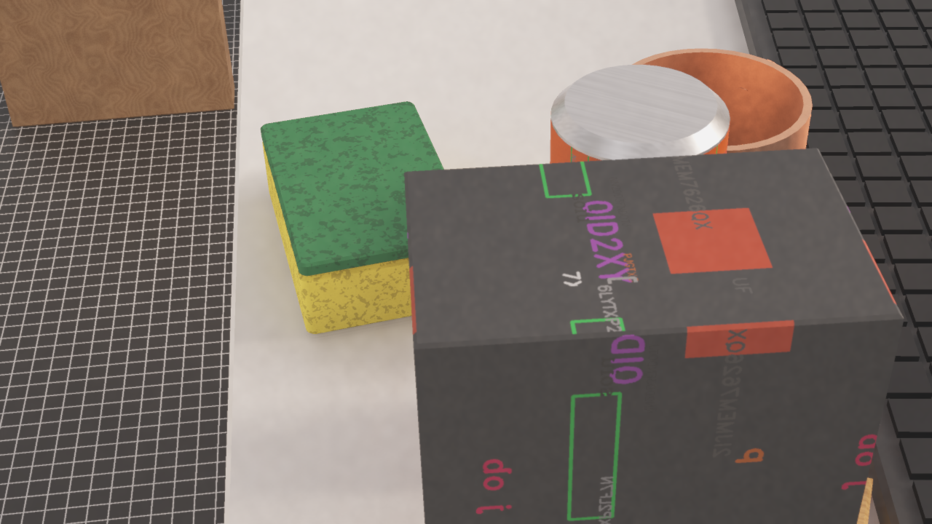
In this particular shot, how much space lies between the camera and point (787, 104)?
19.65 inches

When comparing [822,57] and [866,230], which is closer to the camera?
[866,230]

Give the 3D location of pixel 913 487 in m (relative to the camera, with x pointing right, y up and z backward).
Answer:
(0.144, -0.073, -0.433)

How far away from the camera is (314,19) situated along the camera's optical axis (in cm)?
73.1

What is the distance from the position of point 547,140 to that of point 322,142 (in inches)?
4.62

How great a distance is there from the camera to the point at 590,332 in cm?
27.0

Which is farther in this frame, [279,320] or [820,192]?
[279,320]

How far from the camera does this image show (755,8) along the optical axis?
2.292 ft

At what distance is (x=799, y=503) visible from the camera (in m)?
0.304

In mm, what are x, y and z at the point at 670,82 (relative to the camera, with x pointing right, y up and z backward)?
(62, 54, -406)

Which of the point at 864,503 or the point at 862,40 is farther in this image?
the point at 862,40

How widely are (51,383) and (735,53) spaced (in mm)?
1176

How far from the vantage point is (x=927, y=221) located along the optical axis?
54.3 centimetres

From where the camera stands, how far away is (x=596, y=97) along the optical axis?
0.400 m

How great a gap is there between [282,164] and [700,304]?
0.308 m

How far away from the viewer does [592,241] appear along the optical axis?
294 mm

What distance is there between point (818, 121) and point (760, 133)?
0.319 feet
